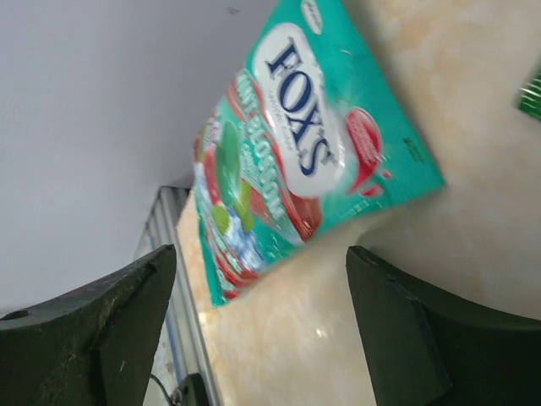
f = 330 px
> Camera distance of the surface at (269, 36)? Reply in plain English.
About 17.0 cm from the camera.
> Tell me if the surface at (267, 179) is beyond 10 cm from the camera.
yep
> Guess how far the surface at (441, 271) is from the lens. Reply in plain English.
Somewhere near 11.4 cm.
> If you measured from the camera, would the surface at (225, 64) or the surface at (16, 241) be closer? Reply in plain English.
I'd say the surface at (225, 64).
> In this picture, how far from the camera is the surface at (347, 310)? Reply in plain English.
I'd estimate 15.0 cm.
